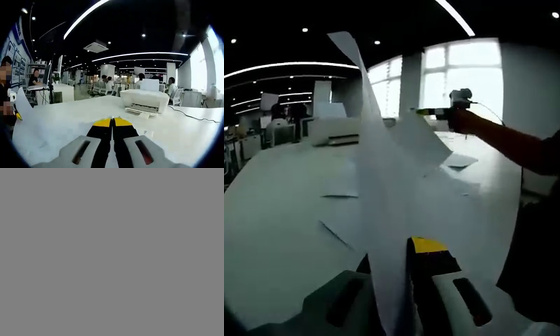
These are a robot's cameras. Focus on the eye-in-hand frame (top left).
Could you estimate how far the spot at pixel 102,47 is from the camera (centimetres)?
314.9 cm

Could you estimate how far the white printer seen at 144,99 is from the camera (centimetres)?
55.4 cm

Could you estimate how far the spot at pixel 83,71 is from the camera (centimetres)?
510.3 cm

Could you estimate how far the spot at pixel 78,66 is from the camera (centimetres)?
498.5 cm

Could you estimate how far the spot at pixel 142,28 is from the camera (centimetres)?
191.0 cm

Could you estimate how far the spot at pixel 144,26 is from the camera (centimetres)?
178.2 cm

